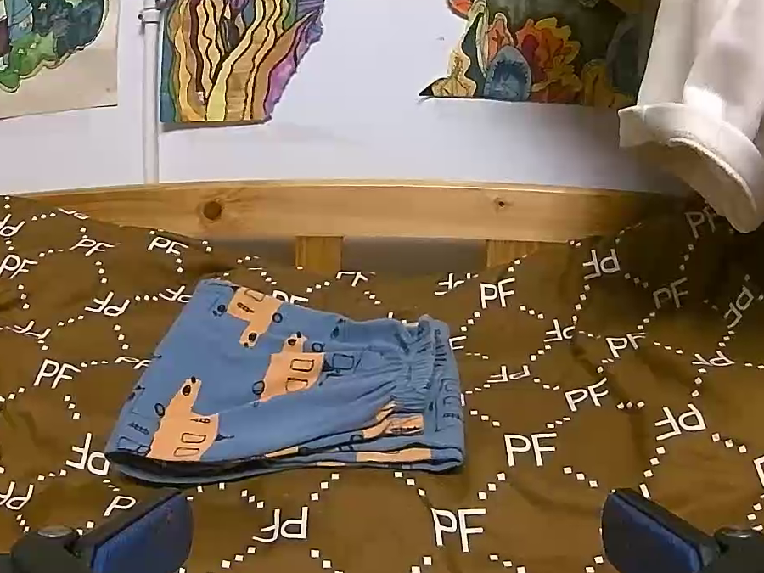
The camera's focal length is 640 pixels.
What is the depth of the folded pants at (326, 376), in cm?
44.7
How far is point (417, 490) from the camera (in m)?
0.365
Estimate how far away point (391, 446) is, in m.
0.380
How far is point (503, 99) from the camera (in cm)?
64.0
